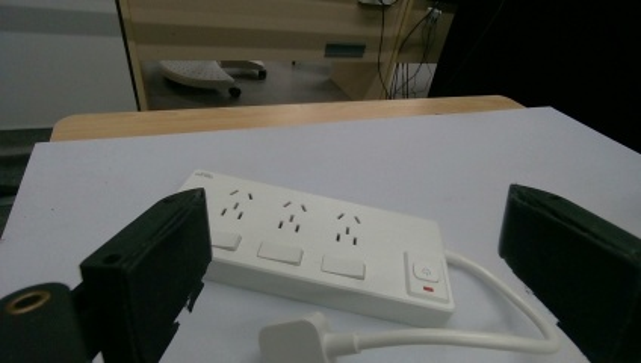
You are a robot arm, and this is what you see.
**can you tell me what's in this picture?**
a white power strip with its cord and plug lies on a white-topped table, between the two dark jaws of a gripper.

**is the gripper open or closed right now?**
open

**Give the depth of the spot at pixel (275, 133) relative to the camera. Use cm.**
Approx. 39.5 cm.

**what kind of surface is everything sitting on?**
a white tabletop with a wooden edge showing

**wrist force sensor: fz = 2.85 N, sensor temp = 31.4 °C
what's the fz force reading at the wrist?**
the wrist sensor reads an fz of 2.85 N.

